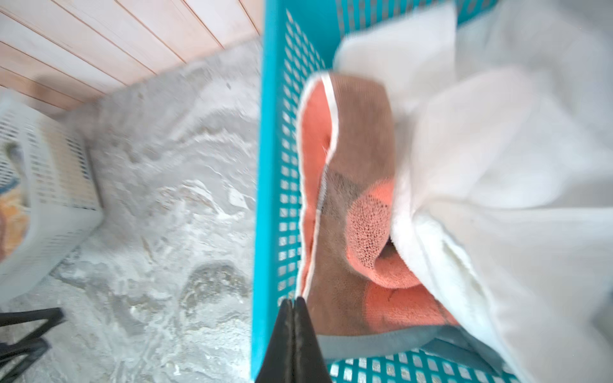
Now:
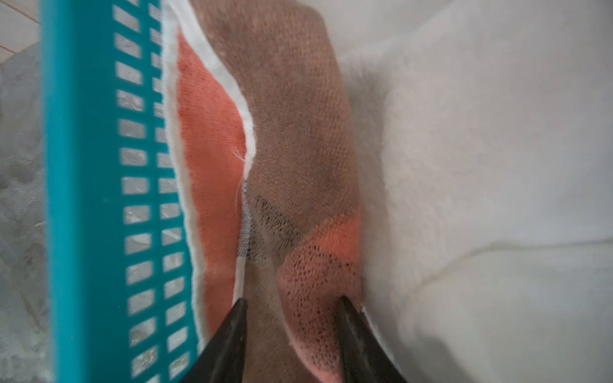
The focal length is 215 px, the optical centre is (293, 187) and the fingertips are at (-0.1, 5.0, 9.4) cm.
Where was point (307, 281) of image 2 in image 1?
[364, 214]
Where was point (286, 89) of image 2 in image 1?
[363, 114]
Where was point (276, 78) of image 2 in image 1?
[359, 112]
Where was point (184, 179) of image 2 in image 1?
[302, 158]
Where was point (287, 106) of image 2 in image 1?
[363, 123]
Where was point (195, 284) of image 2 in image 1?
[302, 214]
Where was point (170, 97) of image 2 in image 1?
[301, 117]
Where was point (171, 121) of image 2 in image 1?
[299, 128]
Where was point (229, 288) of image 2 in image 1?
[313, 225]
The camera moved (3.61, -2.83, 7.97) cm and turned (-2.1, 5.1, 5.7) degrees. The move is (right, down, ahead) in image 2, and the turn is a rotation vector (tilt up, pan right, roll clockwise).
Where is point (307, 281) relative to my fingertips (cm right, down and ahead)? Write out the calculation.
Same point in image 1: (364, 214)
Lens distortion: small
With the camera's turn undone = (364, 214) rotated by (2.1, -5.1, -5.7) degrees = (345, 199)
Parallax in y = 199 − 281 = -82 px
Pixels from centre = 199 − 187 = 12 px
Depth = (focal length × move down − pixels from centre × move ahead) ÷ parallax = (215 × (-2.83) − 12 × 7.97) ÷ (-82) = (-608.45 − 95.64) ÷ (-82) = -704.09 ÷ (-82) = 8.6 cm
Right of the camera ≈ 0.6 cm
Down from the camera ≈ 3.5 cm
Offset = (right, down, depth) − fingertips = (0.6, 3.5, 8.6) − (-0.1, 5.0, 9.4) = (0.7, -1.5, -0.8) cm
Between the fingers? maybe
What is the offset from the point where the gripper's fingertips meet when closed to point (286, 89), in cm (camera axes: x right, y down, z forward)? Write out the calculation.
Same point in image 1: (363, 114)
Lens distortion: small
With the camera's turn undone = (363, 114) rotated by (2.1, -5.1, -5.7) degrees = (335, 101)
Parallax in x = 335 − 286 = 49 px
Pixels from centre = 335 − 293 = 42 px
Depth = (focal length × move right − pixels from centre × move ahead) ÷ parallax = (215 × 3.61 − 42 × 7.97) ÷ 49 = (776.15 − 334.74) ÷ 49 = 441.41 ÷ 49 = 9.0 cm
Right of the camera ≈ -0.3 cm
Down from the camera ≈ -3.9 cm
Offset = (right, down, depth) − fingertips = (-0.3, -3.9, 9.0) − (-0.1, 5.0, 9.4) = (-0.2, -8.9, -0.4) cm
Between the fingers? no
